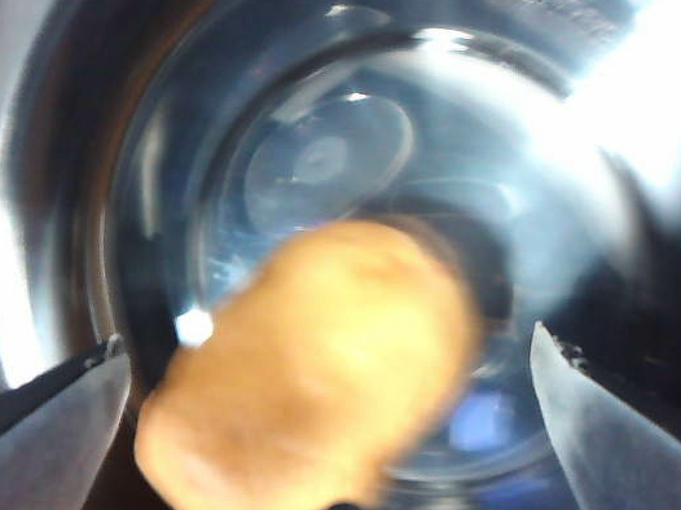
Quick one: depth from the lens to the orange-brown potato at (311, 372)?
12.0 cm
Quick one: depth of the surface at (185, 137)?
18.3 cm
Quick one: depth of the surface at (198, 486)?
12.6 cm
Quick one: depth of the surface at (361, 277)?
12.4 cm
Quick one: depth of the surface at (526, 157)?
17.7 cm
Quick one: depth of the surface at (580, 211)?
17.3 cm
